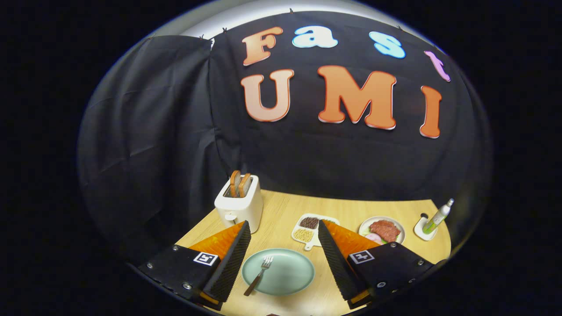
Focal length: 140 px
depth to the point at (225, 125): 834 millimetres
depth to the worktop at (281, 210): 609 millimetres
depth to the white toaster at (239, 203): 411 millimetres
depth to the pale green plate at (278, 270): 303 millimetres
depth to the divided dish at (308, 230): 466 millimetres
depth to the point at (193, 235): 422 millimetres
